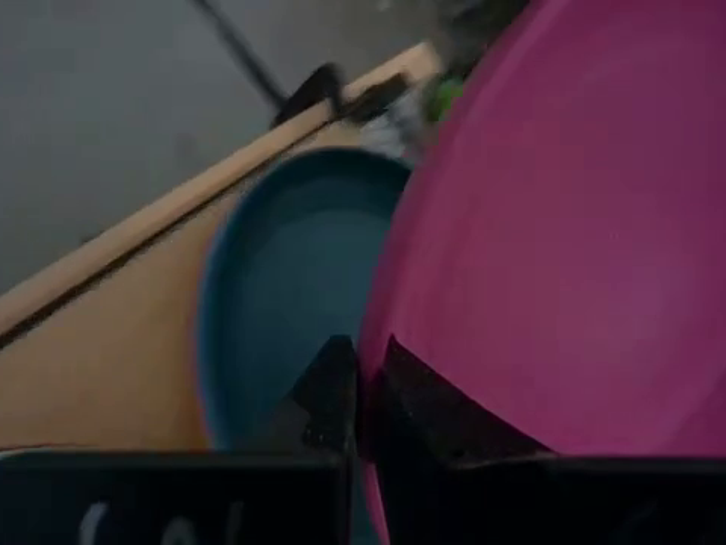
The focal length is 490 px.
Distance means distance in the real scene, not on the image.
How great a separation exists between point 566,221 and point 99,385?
0.156 metres

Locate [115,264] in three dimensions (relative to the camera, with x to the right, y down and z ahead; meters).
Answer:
(-0.107, -0.004, 0.203)

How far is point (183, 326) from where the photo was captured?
0.188 meters

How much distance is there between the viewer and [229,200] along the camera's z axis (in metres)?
0.228

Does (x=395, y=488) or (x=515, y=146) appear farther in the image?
(x=515, y=146)

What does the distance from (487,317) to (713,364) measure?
11.6cm

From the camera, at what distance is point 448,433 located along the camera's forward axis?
0.065 metres

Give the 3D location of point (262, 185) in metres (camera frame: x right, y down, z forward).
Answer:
(-0.038, -0.033, 0.182)

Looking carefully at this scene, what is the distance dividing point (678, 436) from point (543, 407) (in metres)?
0.075

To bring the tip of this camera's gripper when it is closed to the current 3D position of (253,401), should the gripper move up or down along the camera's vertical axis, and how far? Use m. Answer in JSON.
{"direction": "down", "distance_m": 0.022}

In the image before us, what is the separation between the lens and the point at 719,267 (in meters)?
0.172

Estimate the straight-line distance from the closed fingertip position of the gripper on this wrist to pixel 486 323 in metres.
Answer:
0.037

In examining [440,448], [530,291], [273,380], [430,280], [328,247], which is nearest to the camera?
[440,448]

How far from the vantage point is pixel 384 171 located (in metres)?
0.243

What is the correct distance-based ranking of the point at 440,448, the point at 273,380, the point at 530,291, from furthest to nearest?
the point at 273,380, the point at 530,291, the point at 440,448

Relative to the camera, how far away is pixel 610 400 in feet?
0.548

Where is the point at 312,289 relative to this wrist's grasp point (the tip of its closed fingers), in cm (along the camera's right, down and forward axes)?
(-2.1, -1.3, 8.7)

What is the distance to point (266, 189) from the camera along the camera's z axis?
7.35 inches

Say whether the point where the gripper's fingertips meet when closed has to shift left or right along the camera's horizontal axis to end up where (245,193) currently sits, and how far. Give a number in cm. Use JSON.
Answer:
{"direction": "left", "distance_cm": 4.3}

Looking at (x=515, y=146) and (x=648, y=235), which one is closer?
(x=515, y=146)

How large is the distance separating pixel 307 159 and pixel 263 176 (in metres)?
0.031

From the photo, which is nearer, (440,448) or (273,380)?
(440,448)

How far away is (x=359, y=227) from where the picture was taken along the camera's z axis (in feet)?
0.746

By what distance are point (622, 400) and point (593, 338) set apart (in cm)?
3.3

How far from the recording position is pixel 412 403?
74 millimetres

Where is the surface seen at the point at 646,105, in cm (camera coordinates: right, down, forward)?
(7.2, -4.3, 13.2)
